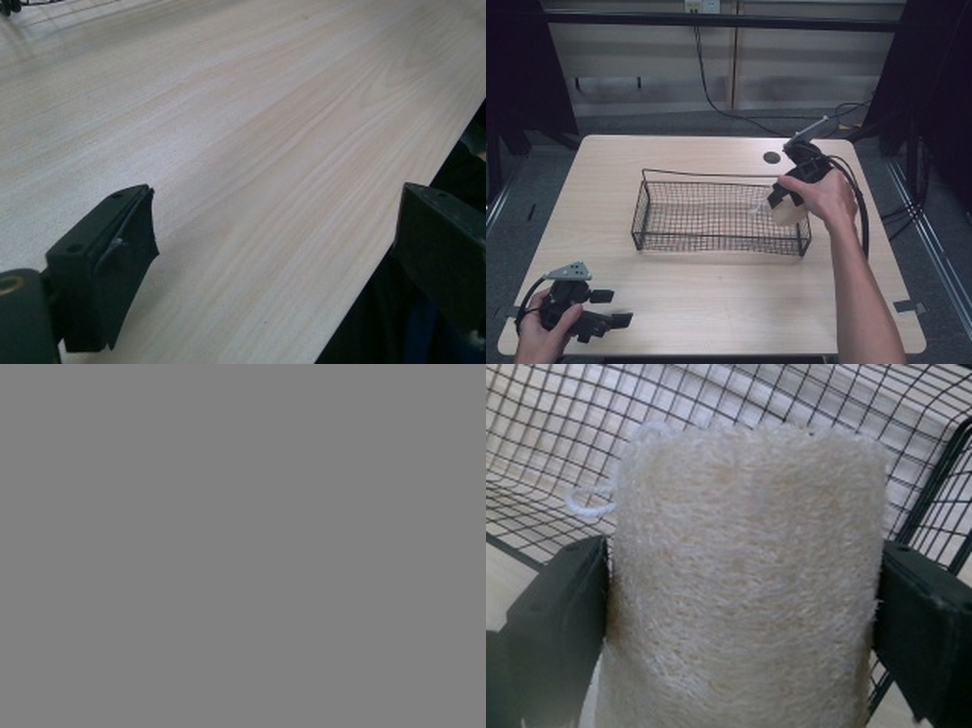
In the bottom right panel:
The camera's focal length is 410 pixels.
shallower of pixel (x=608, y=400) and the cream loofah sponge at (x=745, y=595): the cream loofah sponge at (x=745, y=595)
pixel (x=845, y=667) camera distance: 3.1 in
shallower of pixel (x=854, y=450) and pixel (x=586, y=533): pixel (x=854, y=450)
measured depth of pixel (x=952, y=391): 8.2 in
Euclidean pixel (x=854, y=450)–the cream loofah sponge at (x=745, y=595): 1.2 in
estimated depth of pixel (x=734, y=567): 2.8 in
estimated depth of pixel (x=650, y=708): 3.0 in
